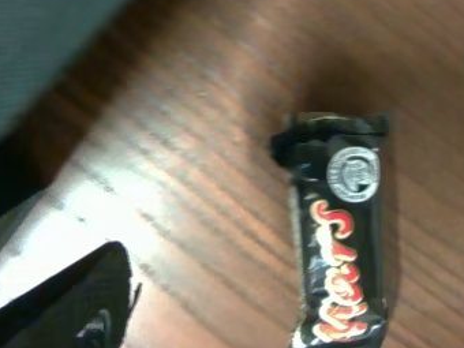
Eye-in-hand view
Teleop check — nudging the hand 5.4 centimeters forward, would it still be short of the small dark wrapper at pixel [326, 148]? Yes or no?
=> No
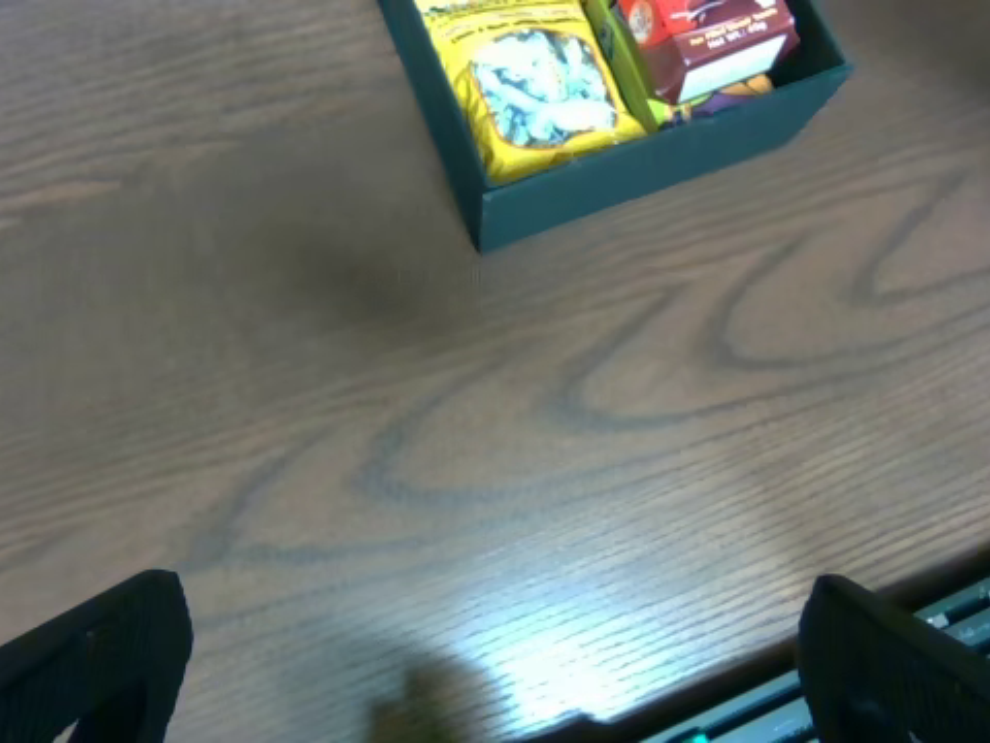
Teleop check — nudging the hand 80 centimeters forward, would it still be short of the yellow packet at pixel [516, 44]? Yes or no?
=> No
